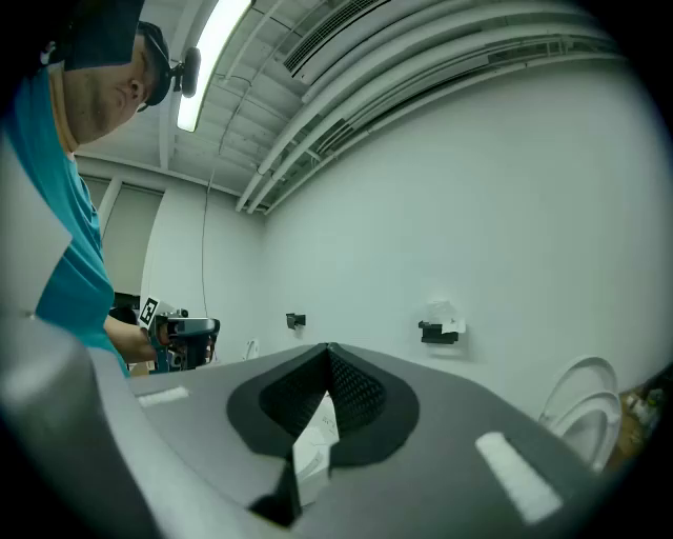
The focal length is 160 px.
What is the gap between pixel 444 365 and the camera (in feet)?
1.932

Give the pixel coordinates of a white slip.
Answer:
[312,447]

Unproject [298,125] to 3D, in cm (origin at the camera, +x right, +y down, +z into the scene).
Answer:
(-29.1, -110.7, 98.8)

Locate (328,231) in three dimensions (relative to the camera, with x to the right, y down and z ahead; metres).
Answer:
(-0.054, -0.293, 1.288)

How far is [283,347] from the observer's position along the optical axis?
60.59 inches

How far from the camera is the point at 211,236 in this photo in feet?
5.984

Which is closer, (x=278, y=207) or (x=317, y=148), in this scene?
(x=317, y=148)

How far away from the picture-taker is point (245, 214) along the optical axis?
221.7 centimetres

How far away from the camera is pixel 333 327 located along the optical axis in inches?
43.46

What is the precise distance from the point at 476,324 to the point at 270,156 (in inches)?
76.21

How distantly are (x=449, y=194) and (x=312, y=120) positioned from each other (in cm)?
150.1

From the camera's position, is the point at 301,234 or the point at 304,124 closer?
the point at 304,124

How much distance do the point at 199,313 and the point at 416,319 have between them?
2228 millimetres

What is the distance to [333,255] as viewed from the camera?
1.204 metres

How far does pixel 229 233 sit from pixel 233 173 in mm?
852

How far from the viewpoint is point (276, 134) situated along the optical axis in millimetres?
1393

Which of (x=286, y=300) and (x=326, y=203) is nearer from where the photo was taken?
(x=326, y=203)

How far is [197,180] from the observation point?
163.6 cm
